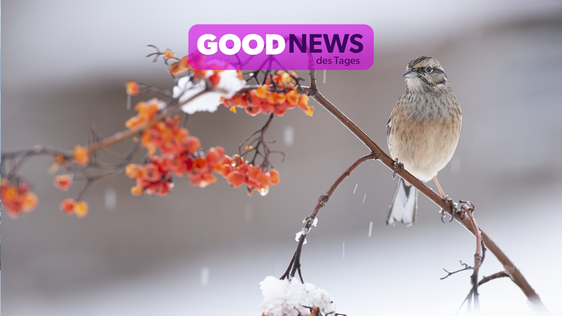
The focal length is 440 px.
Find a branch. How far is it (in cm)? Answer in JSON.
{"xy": [425, 191], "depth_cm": 33.7}
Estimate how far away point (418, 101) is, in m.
0.472
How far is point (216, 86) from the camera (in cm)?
21.5
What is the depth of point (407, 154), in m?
0.485
